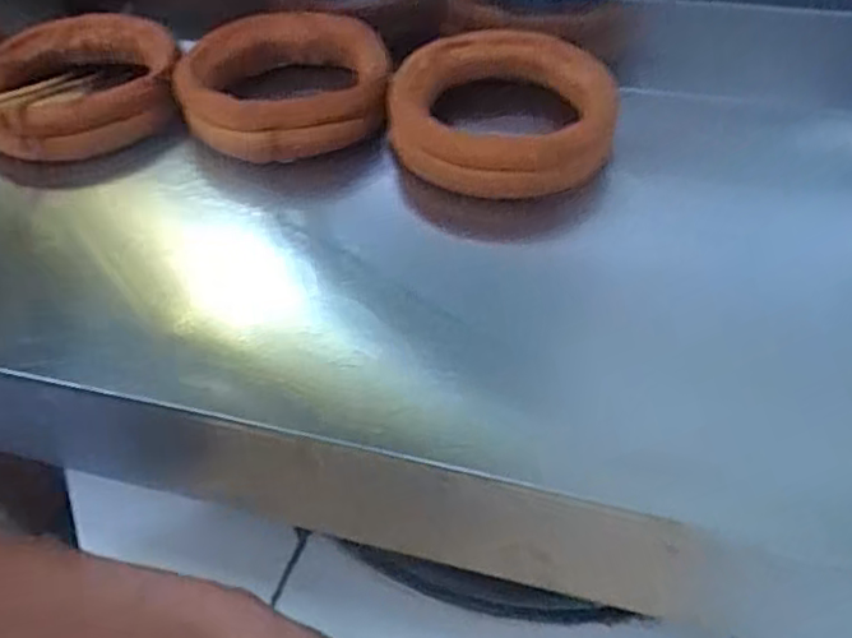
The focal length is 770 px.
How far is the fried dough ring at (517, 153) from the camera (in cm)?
78.3
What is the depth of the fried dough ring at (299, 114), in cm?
84.5
